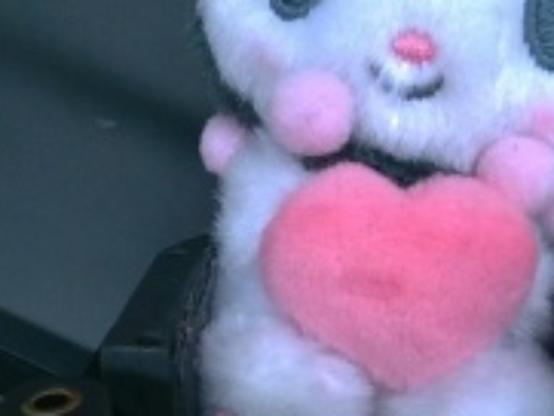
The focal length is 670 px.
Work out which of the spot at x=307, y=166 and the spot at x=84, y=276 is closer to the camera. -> spot at x=307, y=166
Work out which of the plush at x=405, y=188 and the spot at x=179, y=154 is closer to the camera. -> plush at x=405, y=188
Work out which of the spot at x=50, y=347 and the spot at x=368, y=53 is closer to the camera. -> spot at x=368, y=53
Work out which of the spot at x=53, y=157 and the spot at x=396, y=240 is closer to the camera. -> spot at x=396, y=240
